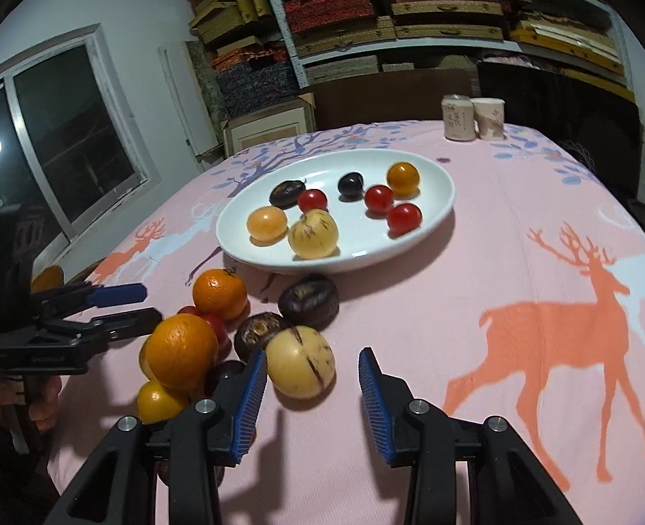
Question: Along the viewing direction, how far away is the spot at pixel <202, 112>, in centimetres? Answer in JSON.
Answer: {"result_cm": 144.5}

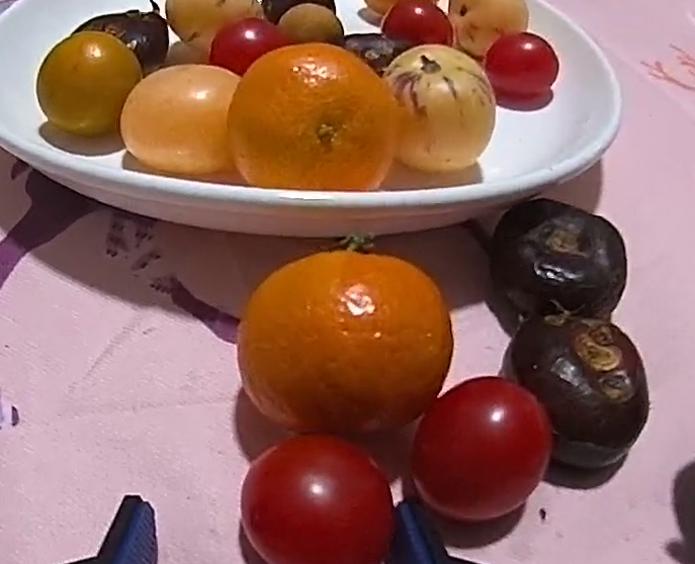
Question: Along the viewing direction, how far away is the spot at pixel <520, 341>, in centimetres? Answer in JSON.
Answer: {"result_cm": 14.6}

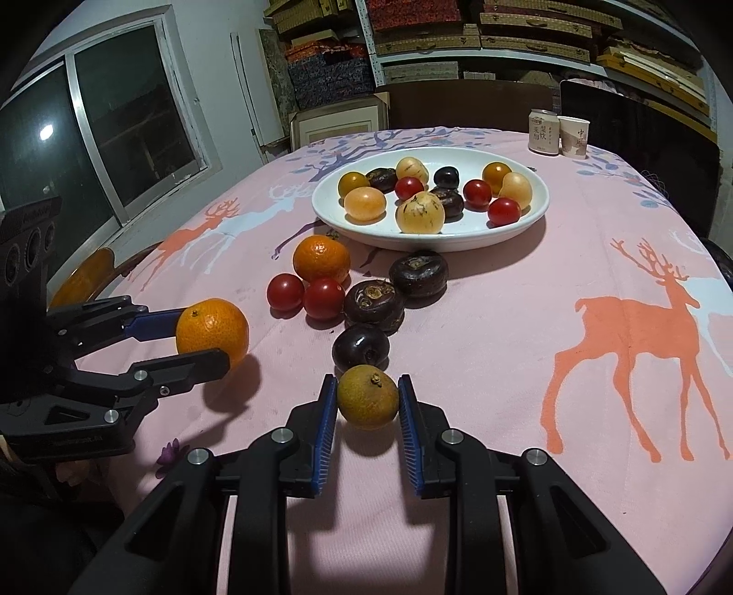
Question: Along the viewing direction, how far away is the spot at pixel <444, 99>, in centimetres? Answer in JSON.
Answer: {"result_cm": 105.3}

